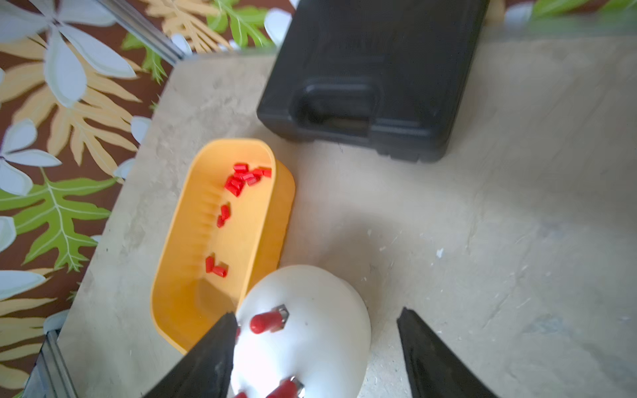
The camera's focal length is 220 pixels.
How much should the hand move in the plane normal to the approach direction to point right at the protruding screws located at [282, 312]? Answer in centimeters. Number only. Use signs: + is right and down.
-2.5, 5.1

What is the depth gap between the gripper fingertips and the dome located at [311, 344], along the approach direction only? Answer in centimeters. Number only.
3.0

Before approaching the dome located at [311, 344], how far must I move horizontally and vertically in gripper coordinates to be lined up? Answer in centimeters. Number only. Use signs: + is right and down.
-0.5, 6.0

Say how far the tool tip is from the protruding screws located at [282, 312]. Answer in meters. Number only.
0.072

